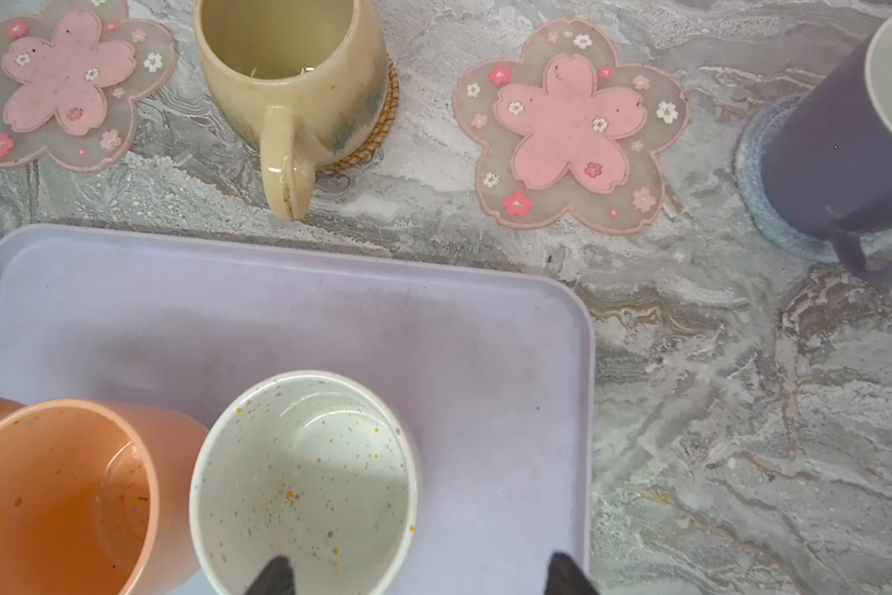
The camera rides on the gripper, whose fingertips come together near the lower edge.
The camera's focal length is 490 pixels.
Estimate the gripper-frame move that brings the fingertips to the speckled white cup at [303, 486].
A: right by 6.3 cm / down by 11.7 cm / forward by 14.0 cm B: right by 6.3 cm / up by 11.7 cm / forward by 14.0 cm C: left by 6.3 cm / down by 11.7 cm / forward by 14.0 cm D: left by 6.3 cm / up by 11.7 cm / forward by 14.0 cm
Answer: C
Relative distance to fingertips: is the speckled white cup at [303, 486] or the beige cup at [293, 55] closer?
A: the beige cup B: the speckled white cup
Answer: B
